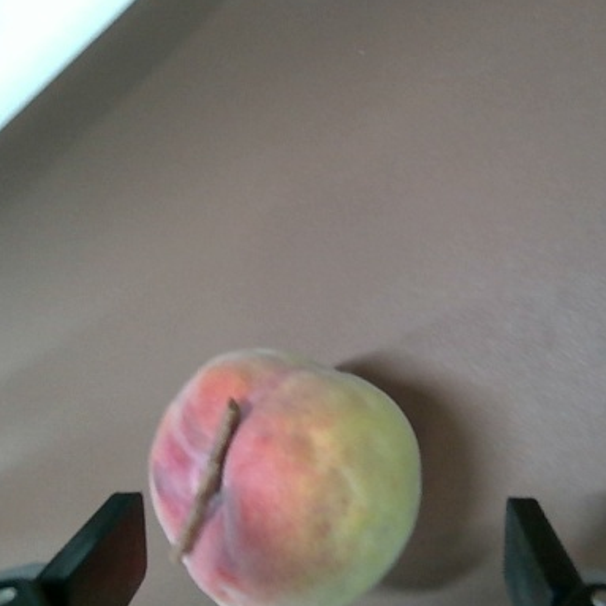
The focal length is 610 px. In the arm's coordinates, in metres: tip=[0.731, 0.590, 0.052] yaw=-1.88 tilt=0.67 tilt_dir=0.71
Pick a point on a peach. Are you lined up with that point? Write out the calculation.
Peach: pixel (306, 522)
Where the gripper would land if it went straight down: (330, 510)
Offset right in the image: about 0.002 m
Offset up in the image: about -0.002 m
Image right, in the arm's axes = (cos(yaw), sin(yaw)) = (cos(-1.88), sin(-1.88)) = (-0.304, -0.953)
Image up, in the arm's axes = (-sin(yaw), cos(yaw)) = (0.953, -0.304)
Move = offset right * image right + offset up * image up = 0.002 * (-0.304, -0.953) + (-0.002) * (0.953, -0.304) = (-0.003, -0.001) m
Goal = tip + move = (0.731, 0.590) + (-0.003, -0.001) = (0.728, 0.589) m
Distance to move = sqrt((-0.003)^2 + (-0.001)^2) = 0.003 m
Lined up (within 0.02 m)? 0.003 < 0.02, so yes
